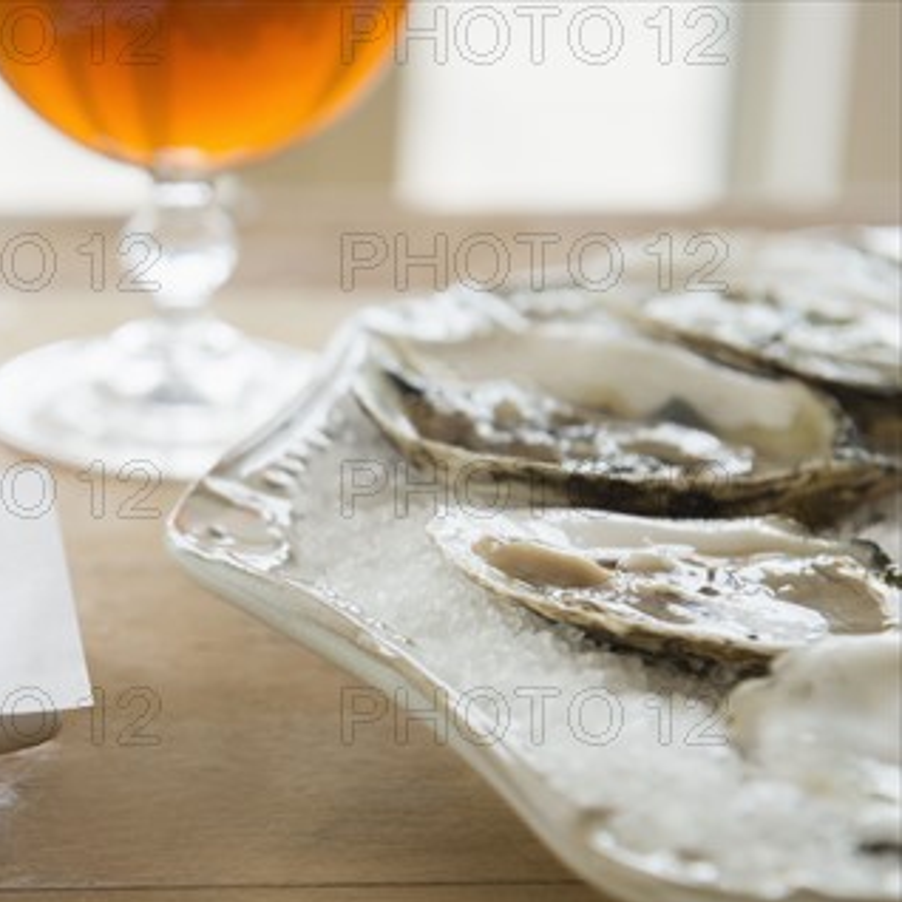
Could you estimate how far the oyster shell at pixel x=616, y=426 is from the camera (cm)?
Maybe 60.7 cm.
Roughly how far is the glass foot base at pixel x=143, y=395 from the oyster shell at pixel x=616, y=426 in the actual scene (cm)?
Roughly 12.3 cm in a straight line.
